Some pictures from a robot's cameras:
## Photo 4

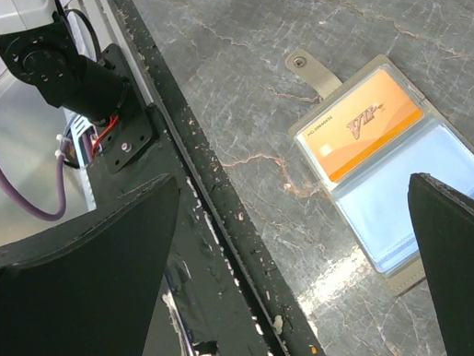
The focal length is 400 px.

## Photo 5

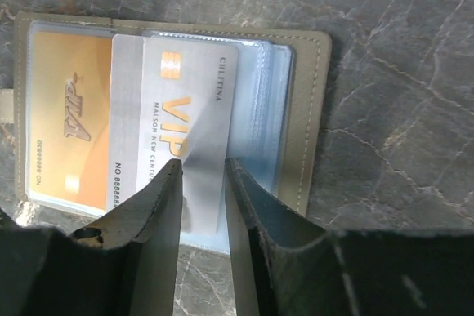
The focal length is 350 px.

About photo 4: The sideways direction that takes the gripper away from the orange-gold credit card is left.
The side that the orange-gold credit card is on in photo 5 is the left.
